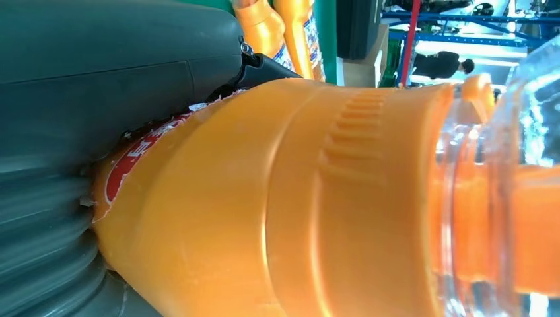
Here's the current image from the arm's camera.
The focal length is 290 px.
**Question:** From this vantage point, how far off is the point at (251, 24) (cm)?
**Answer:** 39 centimeters

